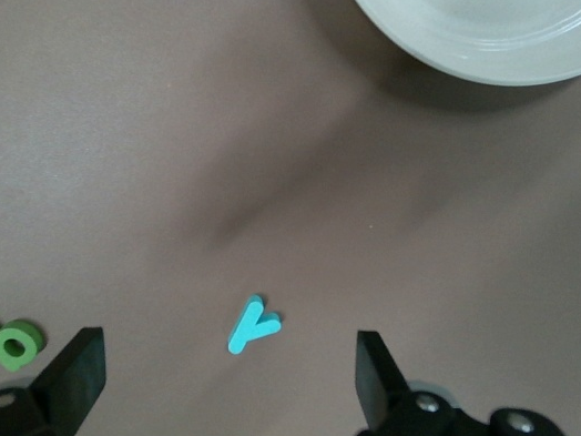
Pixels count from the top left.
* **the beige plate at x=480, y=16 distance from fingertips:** 18.7 centimetres
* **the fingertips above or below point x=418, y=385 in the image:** above
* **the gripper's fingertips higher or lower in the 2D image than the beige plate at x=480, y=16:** lower
